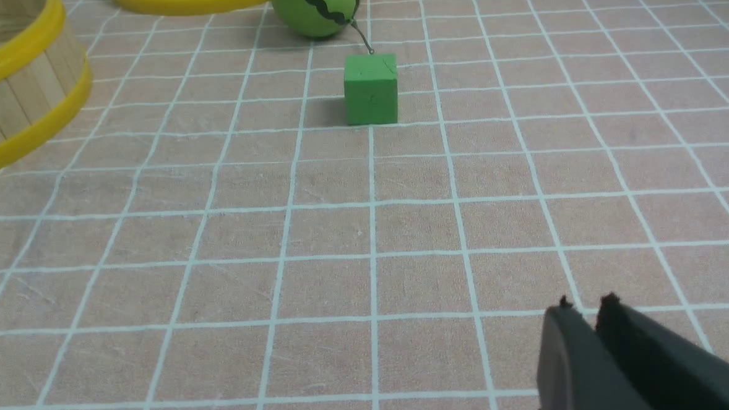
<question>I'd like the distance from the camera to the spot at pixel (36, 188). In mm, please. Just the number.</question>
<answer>352</answer>
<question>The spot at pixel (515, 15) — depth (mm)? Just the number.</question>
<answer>489</answer>
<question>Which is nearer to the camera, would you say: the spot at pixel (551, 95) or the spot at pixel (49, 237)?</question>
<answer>spot at pixel (49, 237)</answer>
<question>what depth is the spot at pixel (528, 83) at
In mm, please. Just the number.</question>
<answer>410</answer>
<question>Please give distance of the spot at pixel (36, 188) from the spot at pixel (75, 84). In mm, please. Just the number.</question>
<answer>98</answer>
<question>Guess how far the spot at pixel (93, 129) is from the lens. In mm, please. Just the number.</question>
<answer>397</answer>
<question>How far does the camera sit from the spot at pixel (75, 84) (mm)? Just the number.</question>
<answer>412</answer>
